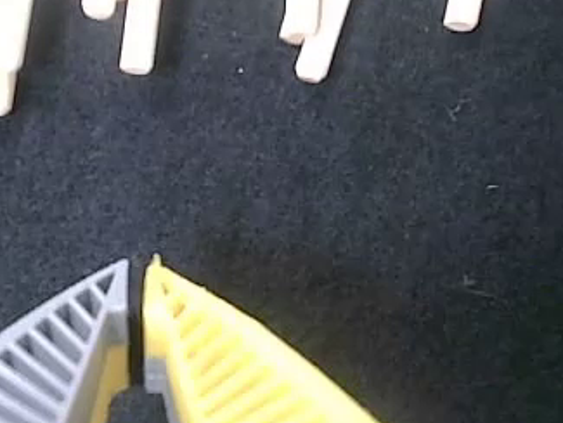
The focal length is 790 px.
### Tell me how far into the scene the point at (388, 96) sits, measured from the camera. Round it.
15 centimetres

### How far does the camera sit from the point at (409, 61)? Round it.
15 centimetres

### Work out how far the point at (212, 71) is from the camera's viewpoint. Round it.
15 centimetres

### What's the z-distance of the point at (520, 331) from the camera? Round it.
15 centimetres

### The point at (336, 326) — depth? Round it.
15 centimetres

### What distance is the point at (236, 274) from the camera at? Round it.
15 centimetres

